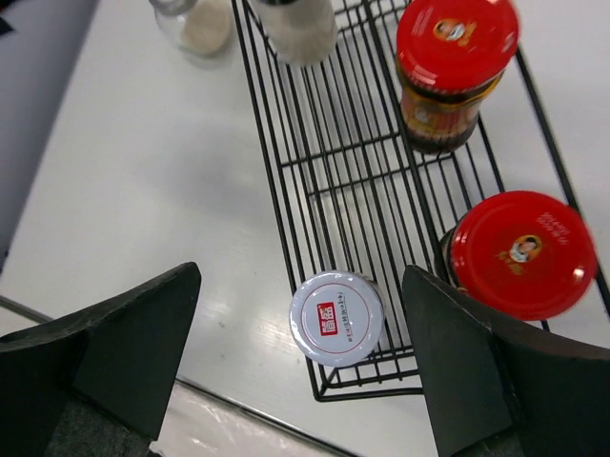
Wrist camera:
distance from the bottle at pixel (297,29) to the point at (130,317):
11.4 inches
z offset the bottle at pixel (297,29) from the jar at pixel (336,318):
2.7 inches
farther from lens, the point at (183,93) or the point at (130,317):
The point at (183,93)
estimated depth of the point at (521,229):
7.5 inches
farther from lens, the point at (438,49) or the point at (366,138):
The point at (366,138)
